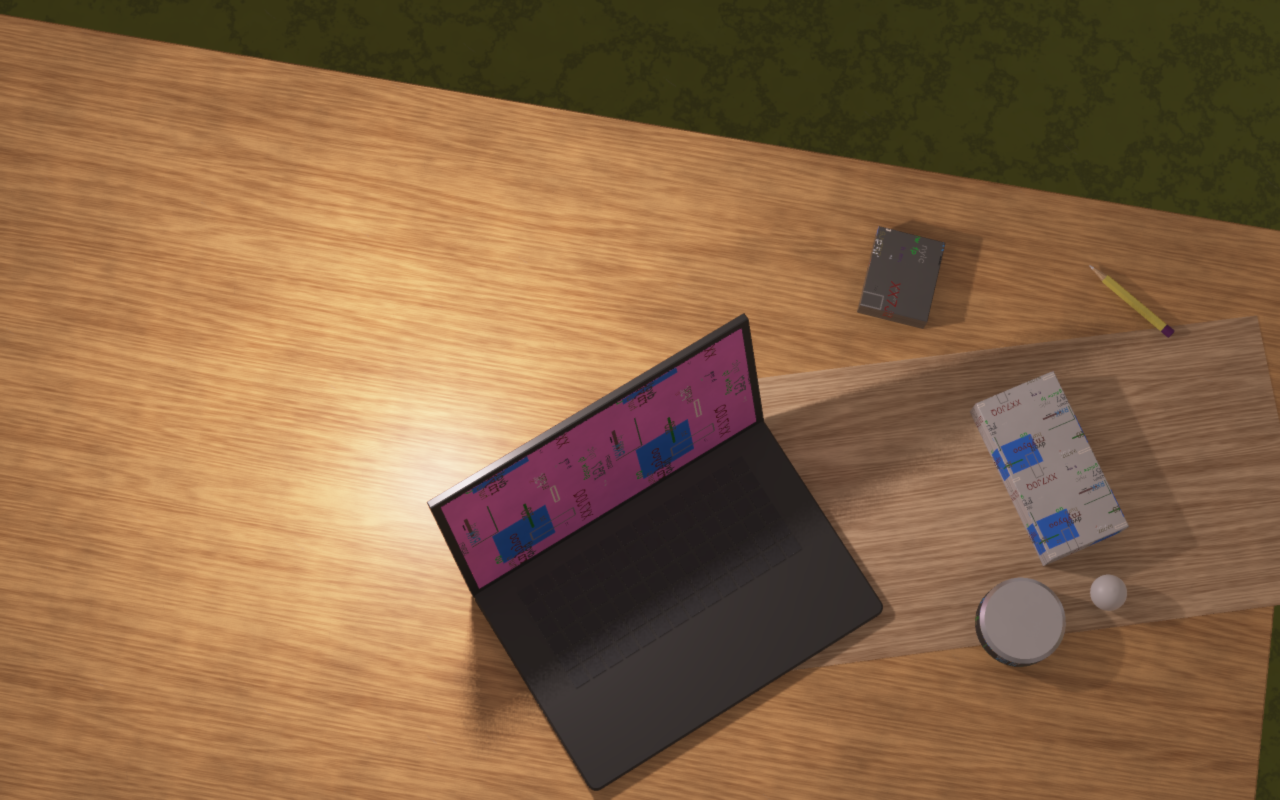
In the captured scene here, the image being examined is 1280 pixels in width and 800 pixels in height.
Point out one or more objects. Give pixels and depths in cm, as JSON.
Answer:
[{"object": "ball", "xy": [1108, 592], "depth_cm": 217.4}, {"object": "can", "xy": [1020, 622], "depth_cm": 216.5}]

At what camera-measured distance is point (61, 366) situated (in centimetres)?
223.2

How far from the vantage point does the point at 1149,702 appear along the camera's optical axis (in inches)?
86.07

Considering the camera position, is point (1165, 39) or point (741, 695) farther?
point (1165, 39)

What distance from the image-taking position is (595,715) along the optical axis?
7.064 ft

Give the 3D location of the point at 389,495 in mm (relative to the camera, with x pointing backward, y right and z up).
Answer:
(-2211, -250, -95)

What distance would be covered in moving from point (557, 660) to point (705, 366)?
13.12 inches

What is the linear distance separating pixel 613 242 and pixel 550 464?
0.324 m

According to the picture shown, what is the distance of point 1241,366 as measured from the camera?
7.448 ft

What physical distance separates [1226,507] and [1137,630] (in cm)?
15.8

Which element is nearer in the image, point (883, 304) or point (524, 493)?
point (524, 493)

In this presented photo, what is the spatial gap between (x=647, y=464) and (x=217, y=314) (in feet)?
1.544

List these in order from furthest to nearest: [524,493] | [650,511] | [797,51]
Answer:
[797,51], [650,511], [524,493]

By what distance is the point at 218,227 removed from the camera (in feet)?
7.454

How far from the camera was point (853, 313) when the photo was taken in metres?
2.271

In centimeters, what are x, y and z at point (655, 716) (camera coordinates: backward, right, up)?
(-215.5, 1.5, -30.8)

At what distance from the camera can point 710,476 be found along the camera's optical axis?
7.257 feet

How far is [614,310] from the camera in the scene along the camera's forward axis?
2264mm
